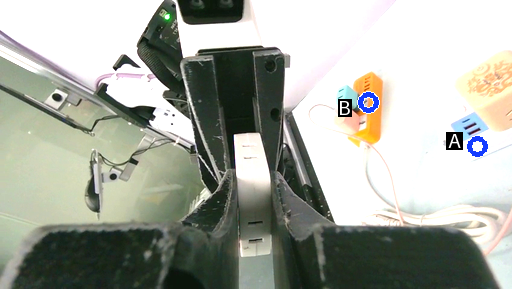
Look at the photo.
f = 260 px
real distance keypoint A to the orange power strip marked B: 20.8cm
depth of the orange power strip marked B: 49.0cm
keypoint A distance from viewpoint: 30.7cm
